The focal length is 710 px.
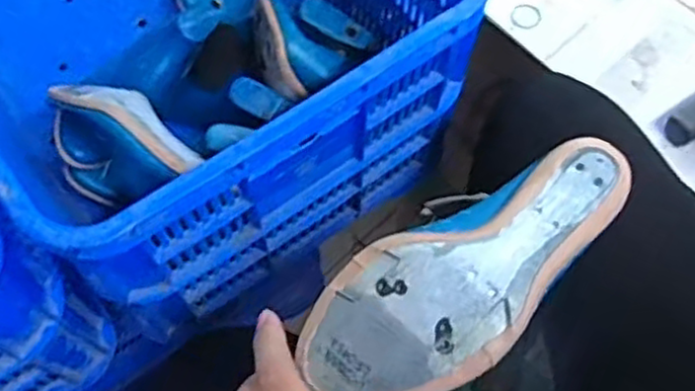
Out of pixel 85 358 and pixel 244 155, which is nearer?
pixel 244 155

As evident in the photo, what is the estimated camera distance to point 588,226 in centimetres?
40.8

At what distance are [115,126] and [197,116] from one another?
0.550 ft

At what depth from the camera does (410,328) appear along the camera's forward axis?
0.36m

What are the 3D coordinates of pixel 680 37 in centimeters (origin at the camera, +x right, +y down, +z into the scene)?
(33.9, -16.1, 72.3)

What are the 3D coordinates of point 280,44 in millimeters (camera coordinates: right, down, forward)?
(-71, -160, 765)

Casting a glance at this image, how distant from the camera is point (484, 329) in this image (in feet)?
1.16

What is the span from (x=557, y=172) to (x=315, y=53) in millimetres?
421

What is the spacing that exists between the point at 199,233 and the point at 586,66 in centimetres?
41.4

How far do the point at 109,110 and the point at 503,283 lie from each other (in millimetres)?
462

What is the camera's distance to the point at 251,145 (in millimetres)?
520

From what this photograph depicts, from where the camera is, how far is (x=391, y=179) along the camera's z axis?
0.80 metres

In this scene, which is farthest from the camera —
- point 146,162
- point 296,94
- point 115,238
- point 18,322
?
point 296,94

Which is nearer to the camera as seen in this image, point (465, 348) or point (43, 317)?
point (465, 348)

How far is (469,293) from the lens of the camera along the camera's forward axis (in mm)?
358

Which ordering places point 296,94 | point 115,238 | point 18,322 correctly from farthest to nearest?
point 296,94 → point 18,322 → point 115,238

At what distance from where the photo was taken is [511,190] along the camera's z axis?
419 mm

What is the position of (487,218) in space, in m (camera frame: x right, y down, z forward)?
(0.079, 0.013, 0.402)

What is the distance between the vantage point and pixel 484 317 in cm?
35.4

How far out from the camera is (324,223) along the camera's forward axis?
30.68 inches

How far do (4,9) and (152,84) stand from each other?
334 millimetres

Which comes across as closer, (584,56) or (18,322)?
(18,322)

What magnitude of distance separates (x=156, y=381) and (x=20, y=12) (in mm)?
639
